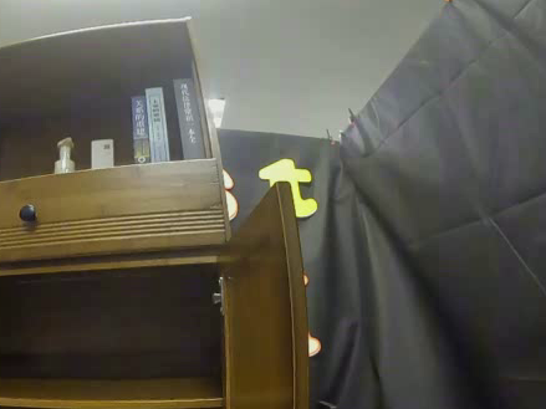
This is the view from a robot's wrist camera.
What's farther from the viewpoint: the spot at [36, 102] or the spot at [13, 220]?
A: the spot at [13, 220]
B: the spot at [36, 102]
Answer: B
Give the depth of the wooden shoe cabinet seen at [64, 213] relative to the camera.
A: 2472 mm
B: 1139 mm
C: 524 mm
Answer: C
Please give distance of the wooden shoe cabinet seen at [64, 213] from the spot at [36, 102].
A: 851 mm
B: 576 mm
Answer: B
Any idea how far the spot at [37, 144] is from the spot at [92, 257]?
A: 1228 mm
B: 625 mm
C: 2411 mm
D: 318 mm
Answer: B
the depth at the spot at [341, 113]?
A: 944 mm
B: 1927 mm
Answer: B
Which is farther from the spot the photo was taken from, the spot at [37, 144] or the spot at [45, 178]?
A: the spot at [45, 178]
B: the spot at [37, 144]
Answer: B
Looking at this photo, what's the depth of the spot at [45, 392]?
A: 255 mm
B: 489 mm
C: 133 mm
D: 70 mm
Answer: B
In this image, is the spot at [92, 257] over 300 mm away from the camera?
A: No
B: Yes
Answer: B
